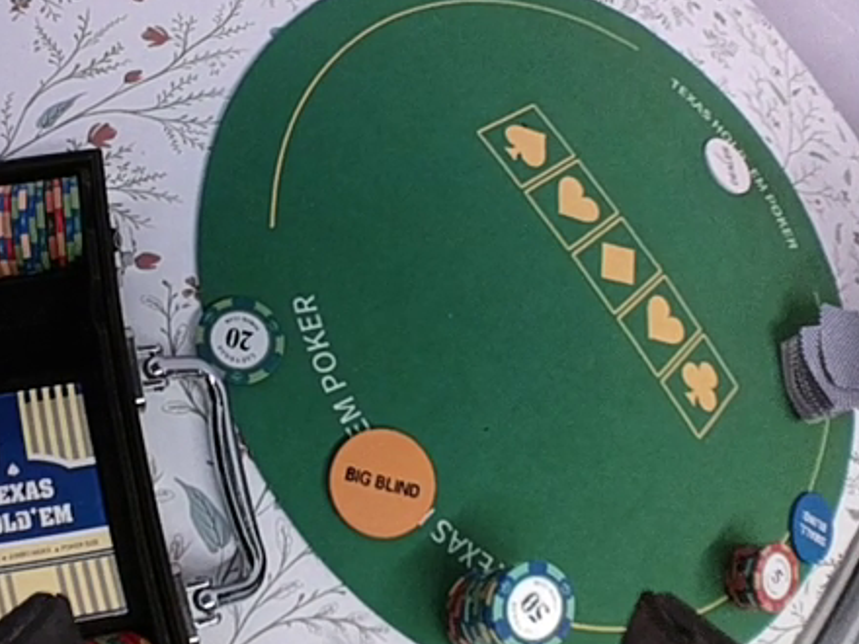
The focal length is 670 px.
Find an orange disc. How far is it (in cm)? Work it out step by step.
Location: (383, 481)
Opposite edges: (383, 430), (383, 537)
Span in pixels = 537 - 430 = 107 px
Physical span ≈ 4.8 cm
Distance = focal length × physical span / span in pixels = 670 × 4.8 / 107 = 30.1 cm
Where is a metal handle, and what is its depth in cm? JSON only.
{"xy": [157, 367], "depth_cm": 26.0}
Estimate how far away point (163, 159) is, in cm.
31.8
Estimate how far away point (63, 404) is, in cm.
23.7
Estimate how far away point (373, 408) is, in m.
0.301
